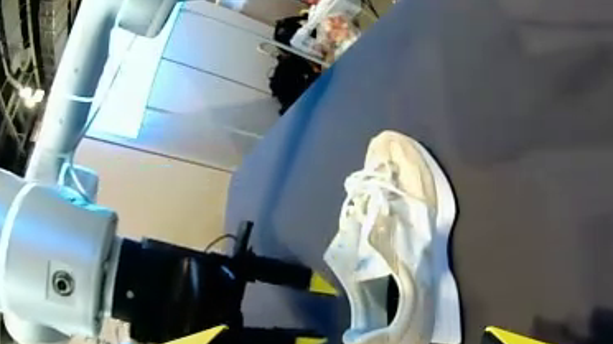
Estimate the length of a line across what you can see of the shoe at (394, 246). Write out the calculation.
Actual span: about 13.2 cm
Edge pixels: (328, 249), (446, 244)
Span in pixels = sqrt((446 - 328)^2 + (249 - 244)^2) = 118 px
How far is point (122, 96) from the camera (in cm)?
164.0
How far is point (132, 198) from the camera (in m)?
1.951
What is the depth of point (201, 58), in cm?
241.6
